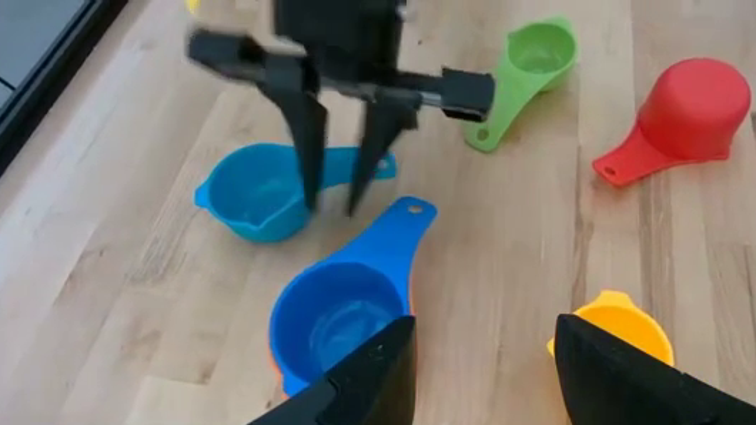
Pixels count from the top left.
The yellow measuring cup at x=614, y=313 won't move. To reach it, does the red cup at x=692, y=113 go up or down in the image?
down
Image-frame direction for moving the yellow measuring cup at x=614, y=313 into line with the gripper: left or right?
left
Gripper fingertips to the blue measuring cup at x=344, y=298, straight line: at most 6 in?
no
